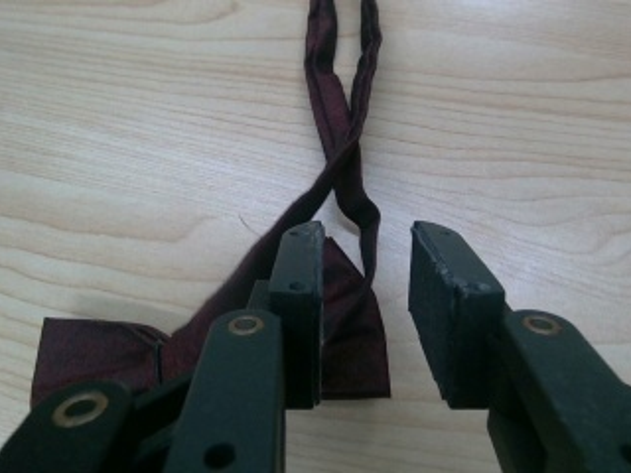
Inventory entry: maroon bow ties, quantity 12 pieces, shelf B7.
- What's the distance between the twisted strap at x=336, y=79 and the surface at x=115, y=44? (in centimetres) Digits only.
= 10.1
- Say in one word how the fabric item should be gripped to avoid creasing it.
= Gently
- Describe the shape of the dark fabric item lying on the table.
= It has a wide bow-like part at the bottom with narrow straps that cross and run upward.
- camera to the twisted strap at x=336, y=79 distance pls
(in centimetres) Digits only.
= 17.5
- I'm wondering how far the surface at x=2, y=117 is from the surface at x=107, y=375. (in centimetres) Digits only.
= 12.8
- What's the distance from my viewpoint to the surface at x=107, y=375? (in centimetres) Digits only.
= 14.1
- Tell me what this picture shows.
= A dark gripper with two jaws is held over a dark maroon fabric item, which looks like a bow tie with thin straps, on a light wood-grain surface.
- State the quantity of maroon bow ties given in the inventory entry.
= The quantity listed is 12 pieces.
